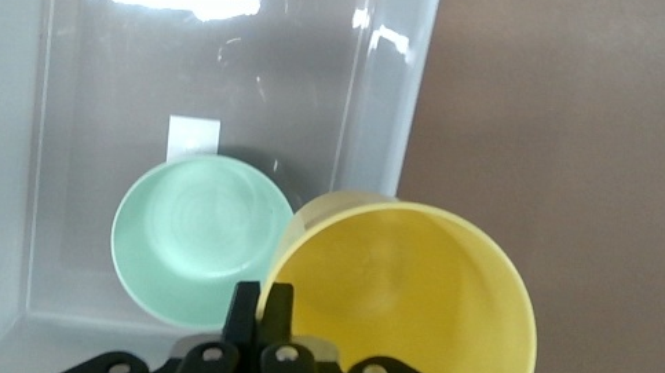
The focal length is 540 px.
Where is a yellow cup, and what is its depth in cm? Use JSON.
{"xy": [394, 277], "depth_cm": 21.8}
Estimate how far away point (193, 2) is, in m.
0.360
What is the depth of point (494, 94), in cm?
38.6
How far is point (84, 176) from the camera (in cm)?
37.9
